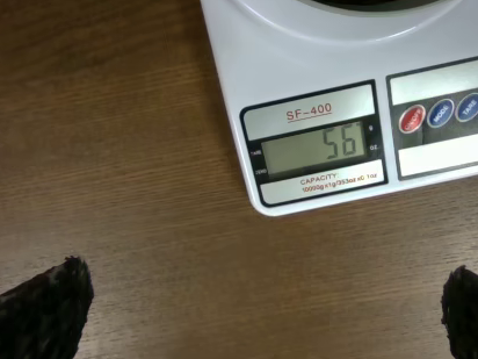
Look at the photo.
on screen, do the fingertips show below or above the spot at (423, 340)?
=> above
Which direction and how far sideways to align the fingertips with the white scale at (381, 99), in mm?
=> right 53 mm
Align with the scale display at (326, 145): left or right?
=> right
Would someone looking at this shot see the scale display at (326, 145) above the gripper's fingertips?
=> yes
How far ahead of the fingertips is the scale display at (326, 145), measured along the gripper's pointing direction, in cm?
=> about 10.5 cm
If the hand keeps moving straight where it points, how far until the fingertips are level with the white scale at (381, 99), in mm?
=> about 109 mm
